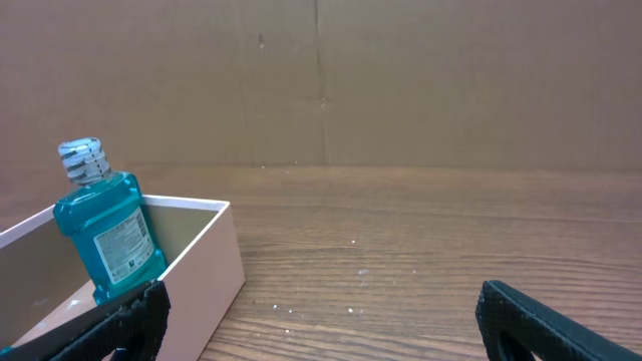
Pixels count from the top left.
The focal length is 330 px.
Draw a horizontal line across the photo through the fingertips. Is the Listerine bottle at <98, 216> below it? No.
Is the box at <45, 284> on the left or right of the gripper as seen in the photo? Left, as far as I can tell.
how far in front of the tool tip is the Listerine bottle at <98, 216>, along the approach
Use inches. About 6.9 in.
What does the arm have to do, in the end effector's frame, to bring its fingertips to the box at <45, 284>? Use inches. Using the gripper's own axes, the move from the fingertips to the box at <45, 284> is 10.9 in left, 6.4 in down and 7.1 in forward.
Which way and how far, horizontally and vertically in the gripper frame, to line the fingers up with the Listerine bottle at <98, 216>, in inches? The gripper should go 7.7 in left and 3.1 in down.
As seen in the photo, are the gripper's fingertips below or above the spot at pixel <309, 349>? In the photo, the gripper's fingertips are above the spot at pixel <309, 349>.
